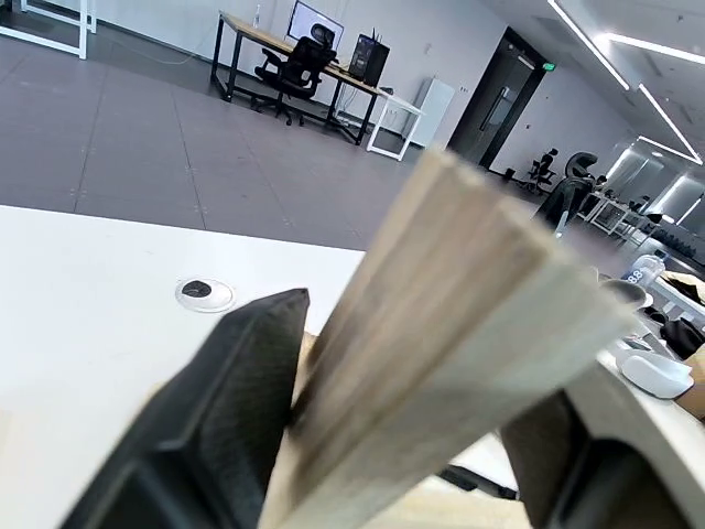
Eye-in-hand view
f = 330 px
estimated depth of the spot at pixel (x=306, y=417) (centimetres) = 8.1
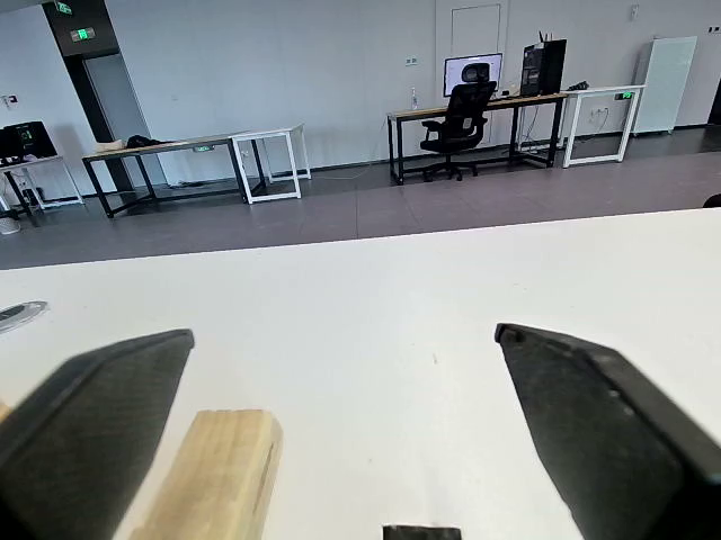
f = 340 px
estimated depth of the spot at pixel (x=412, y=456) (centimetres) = 17.4
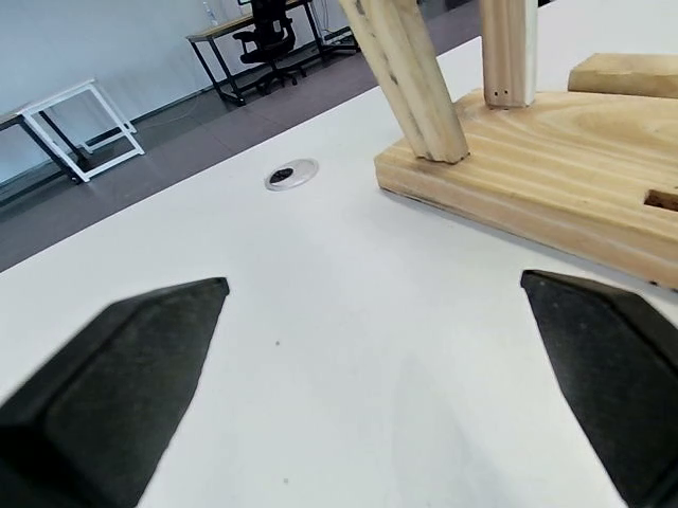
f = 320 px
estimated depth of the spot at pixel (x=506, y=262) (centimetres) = 20.5
